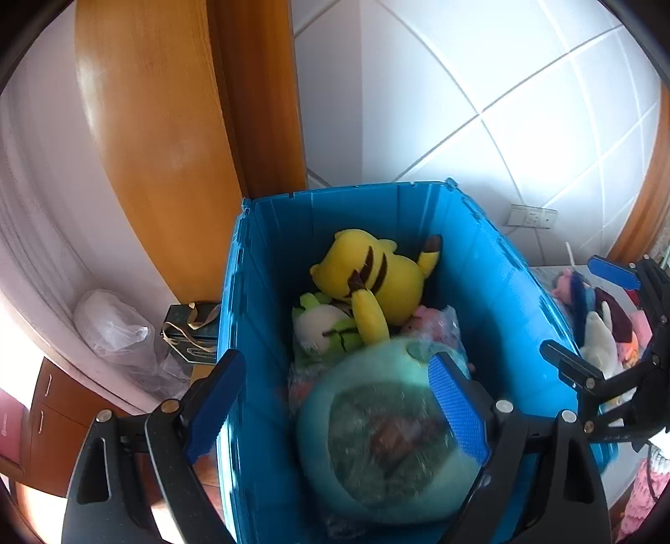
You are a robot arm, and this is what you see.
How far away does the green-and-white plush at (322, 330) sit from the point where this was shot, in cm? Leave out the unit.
39.3
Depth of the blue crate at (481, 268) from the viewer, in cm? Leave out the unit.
38.5
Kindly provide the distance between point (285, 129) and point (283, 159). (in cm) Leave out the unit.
6.0
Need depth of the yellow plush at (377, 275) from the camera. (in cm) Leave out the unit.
44.7
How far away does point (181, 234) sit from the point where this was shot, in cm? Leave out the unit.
49.5
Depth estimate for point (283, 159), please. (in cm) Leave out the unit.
44.4
